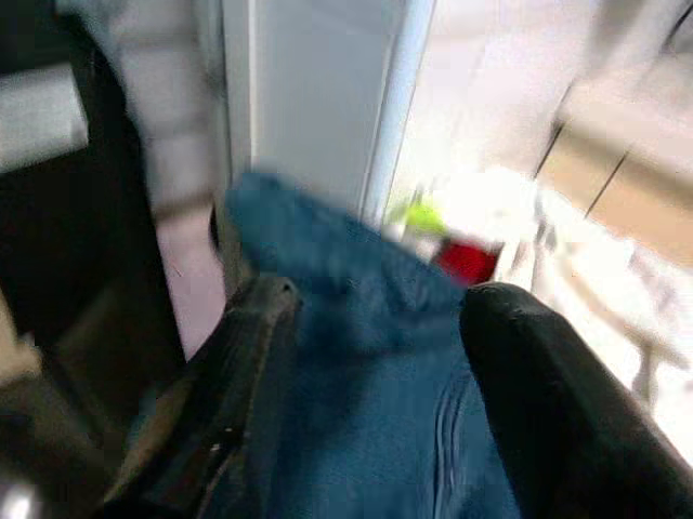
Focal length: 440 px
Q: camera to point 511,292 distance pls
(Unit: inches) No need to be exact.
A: Its depth is about 3 in.
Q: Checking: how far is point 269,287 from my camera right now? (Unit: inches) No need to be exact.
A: 3 in, roughly.
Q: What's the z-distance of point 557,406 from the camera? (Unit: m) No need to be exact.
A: Depth: 0.06 m.
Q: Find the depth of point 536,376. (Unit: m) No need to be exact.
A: Approximately 0.07 m.
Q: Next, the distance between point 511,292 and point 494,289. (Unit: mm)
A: They're about 4 mm apart.
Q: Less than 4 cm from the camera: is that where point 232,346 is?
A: No
